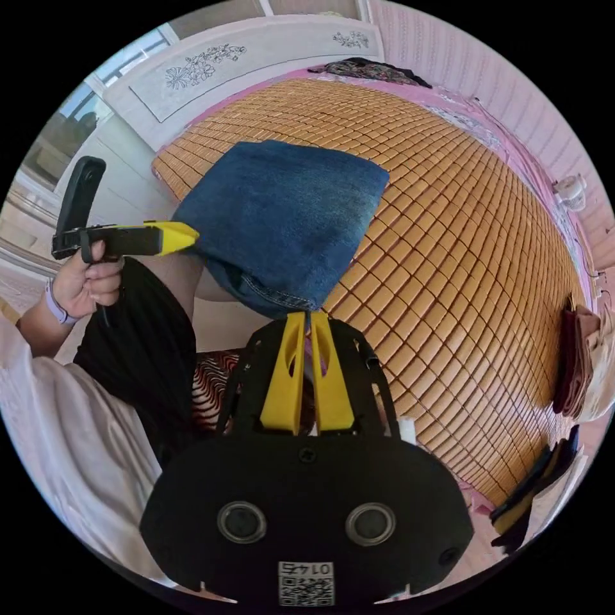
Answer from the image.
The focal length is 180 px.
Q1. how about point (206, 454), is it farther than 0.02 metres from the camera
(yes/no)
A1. yes

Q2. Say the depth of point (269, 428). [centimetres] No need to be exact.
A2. 6 centimetres

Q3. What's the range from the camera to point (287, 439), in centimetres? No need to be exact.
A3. 5 centimetres

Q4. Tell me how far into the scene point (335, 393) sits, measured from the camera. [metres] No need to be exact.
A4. 0.07 metres

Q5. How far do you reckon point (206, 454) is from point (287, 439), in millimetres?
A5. 27 millimetres

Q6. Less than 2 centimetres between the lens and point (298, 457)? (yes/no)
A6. no

